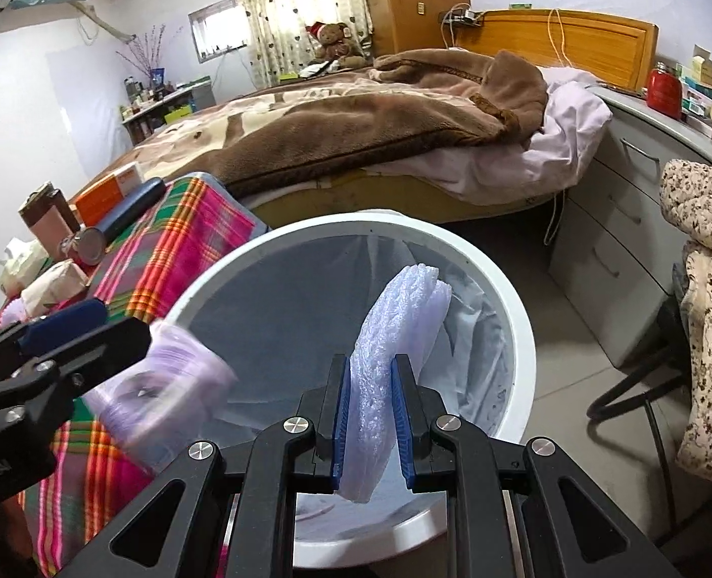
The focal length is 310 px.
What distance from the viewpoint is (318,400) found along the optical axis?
0.093 m

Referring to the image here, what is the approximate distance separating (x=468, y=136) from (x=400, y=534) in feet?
1.913

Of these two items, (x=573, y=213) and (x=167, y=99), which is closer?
(x=573, y=213)

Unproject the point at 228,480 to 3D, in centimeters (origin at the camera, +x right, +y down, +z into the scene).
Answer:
(-3.3, 4.9, 6.4)

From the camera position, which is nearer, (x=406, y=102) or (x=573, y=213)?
(x=406, y=102)

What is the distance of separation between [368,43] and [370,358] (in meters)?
2.749

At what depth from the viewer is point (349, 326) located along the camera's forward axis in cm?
28.4

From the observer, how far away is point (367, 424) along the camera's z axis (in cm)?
10.6

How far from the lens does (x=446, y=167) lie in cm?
54.8

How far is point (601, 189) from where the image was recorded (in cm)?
49.6

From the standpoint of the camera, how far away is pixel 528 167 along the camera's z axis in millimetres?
489

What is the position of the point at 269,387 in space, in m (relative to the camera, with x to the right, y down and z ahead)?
(-0.078, 0.089, 0.263)

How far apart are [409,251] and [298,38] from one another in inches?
105.24

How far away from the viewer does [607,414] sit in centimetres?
46.4

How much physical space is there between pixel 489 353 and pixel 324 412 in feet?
0.437

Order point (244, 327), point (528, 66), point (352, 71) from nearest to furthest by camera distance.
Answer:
point (244, 327) < point (528, 66) < point (352, 71)

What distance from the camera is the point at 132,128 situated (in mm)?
1838
